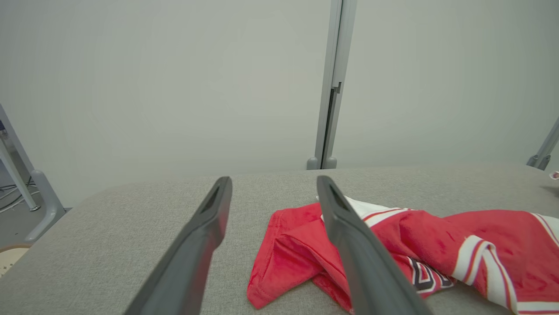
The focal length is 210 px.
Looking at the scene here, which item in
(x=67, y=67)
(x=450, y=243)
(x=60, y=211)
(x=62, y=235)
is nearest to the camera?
(x=450, y=243)

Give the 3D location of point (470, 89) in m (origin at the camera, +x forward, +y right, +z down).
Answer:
(0.732, 0.677, -0.273)

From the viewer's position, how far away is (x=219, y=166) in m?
0.775

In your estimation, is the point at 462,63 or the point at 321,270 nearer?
the point at 321,270

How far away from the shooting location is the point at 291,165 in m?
0.810

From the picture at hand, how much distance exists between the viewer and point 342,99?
2.324 feet

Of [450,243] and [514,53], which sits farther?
[514,53]

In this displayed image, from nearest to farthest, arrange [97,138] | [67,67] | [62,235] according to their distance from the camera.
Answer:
[62,235]
[67,67]
[97,138]

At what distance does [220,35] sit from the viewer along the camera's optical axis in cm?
58.4

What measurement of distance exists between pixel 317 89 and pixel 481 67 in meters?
0.579

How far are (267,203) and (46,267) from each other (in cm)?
29.9

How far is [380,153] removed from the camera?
0.825 m

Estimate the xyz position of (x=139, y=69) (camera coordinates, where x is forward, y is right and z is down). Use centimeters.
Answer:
(59.8, -39.8, -27.5)

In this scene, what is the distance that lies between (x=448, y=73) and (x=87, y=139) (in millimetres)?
1212

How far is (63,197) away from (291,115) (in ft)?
2.937

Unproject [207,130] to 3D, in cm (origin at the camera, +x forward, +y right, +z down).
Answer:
(70.9, -23.9, -11.8)

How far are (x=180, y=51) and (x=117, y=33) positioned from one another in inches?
6.47

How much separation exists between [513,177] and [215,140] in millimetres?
799

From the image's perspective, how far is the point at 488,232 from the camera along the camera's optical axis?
0.240 m

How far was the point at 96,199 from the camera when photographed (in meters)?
0.390

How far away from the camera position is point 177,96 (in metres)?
0.647

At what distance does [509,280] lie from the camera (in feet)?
0.612
